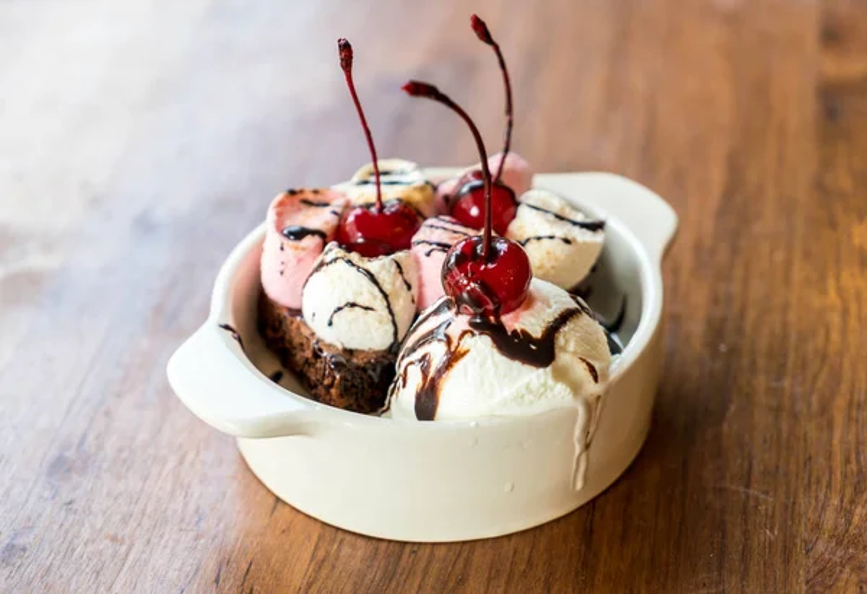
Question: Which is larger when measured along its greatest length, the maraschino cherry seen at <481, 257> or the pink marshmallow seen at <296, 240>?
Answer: the maraschino cherry

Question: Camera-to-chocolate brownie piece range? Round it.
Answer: 16 in

